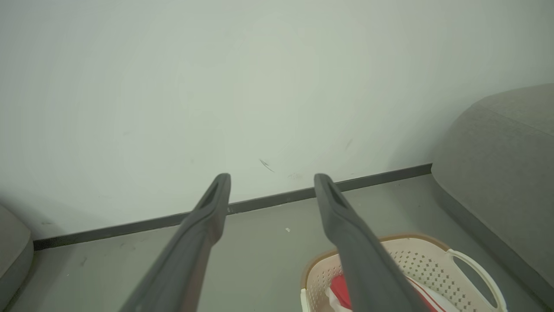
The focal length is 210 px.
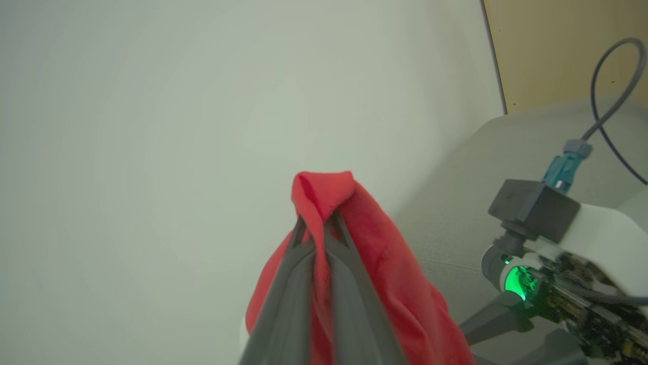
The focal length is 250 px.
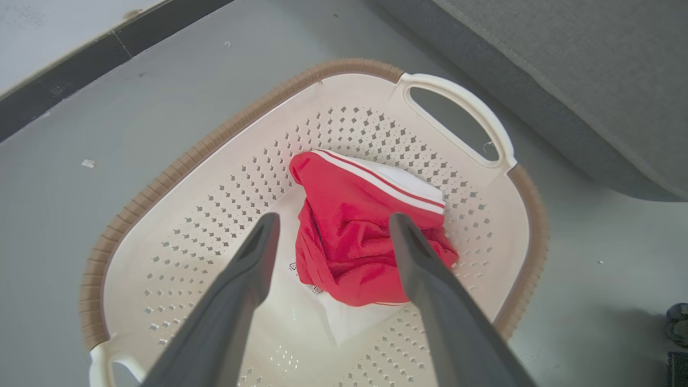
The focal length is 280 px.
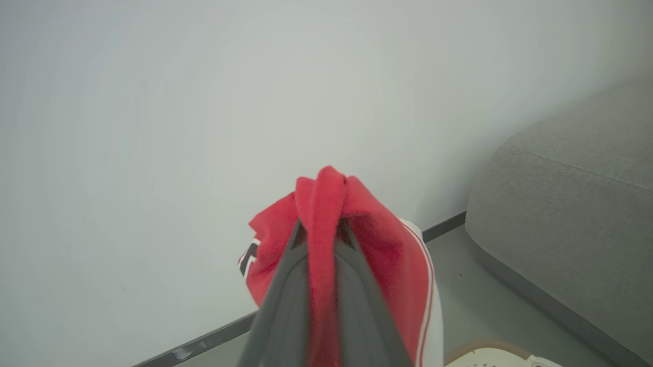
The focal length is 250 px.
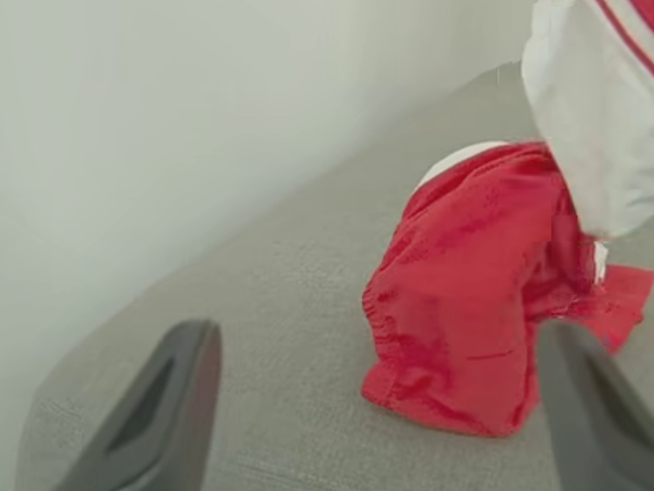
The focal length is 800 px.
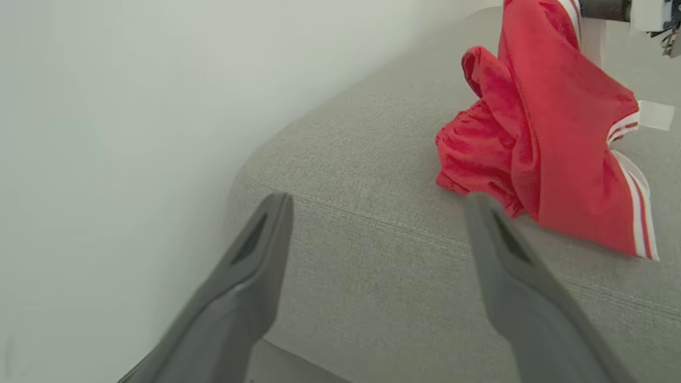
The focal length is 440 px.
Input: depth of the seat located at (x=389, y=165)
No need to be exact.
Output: 17 inches
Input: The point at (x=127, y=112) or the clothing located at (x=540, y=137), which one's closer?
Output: the clothing located at (x=540, y=137)
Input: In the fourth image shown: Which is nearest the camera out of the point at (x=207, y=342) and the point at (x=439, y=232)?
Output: the point at (x=207, y=342)
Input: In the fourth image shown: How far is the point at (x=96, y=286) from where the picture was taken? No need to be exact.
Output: 14 inches
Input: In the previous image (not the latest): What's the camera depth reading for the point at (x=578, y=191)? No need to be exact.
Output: 14 inches
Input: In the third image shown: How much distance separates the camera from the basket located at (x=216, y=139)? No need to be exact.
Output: 7 inches
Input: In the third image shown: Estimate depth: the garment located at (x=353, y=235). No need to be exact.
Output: 9 inches
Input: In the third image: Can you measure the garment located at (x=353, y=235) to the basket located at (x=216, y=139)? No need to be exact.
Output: 5 inches
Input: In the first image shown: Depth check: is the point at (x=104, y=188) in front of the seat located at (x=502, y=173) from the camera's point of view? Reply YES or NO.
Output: NO
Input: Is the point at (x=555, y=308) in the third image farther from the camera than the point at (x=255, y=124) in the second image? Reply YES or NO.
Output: NO
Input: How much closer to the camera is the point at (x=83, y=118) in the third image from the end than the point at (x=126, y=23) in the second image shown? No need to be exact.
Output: 5 inches
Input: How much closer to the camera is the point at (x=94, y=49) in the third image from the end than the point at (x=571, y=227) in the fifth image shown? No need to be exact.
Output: 5 inches
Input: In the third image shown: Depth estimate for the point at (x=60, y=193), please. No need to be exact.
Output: 12 inches
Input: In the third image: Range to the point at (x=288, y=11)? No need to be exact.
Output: 17 inches
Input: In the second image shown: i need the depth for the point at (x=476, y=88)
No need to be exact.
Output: 45 inches
